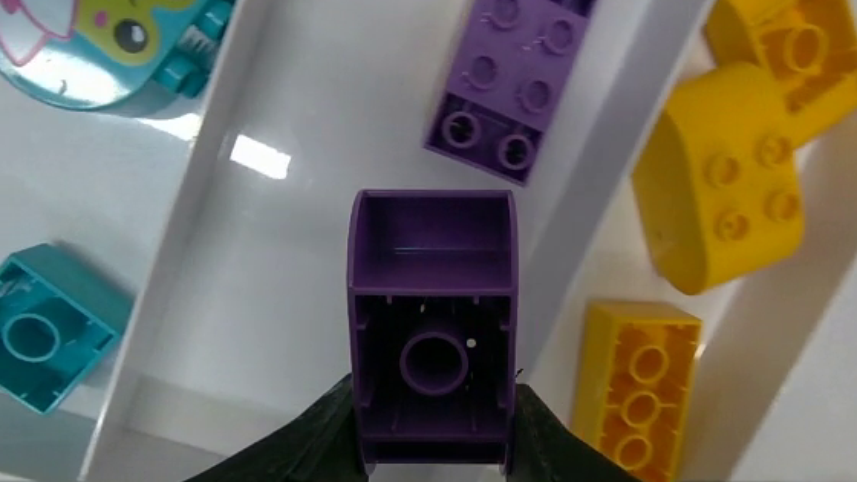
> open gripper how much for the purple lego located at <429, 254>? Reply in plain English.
Around 3.1 cm across.
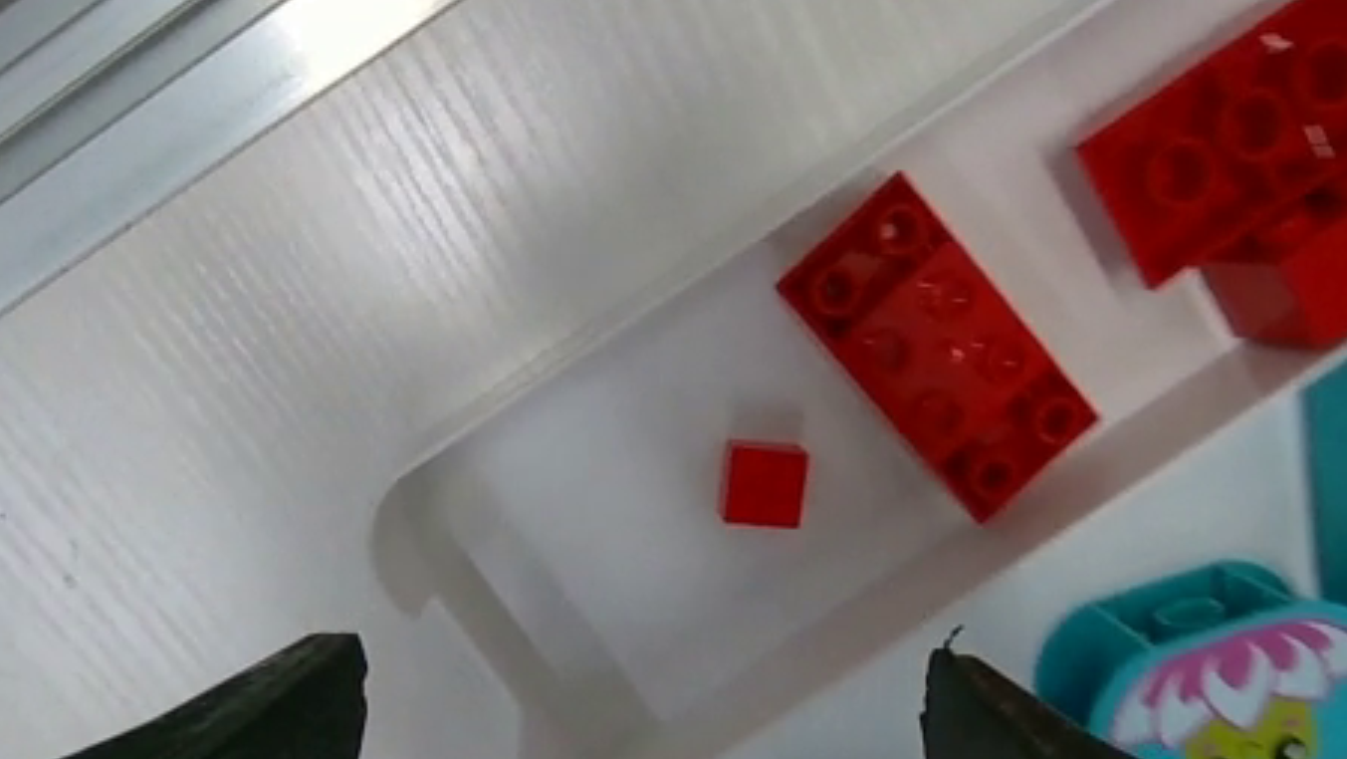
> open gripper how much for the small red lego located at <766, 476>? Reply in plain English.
Around 1.6 cm across.
